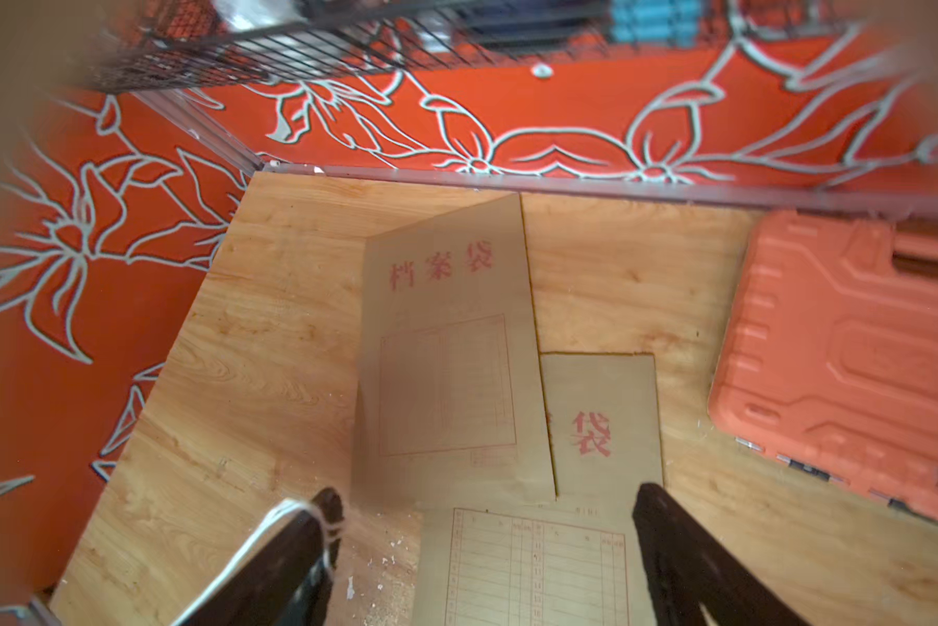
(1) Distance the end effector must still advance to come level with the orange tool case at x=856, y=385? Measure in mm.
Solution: 142
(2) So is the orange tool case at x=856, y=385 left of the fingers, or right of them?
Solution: right
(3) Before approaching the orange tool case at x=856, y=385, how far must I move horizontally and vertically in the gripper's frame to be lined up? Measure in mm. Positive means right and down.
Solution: (264, 74)
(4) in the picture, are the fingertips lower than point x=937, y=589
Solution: no
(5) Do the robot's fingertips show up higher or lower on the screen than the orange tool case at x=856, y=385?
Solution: lower
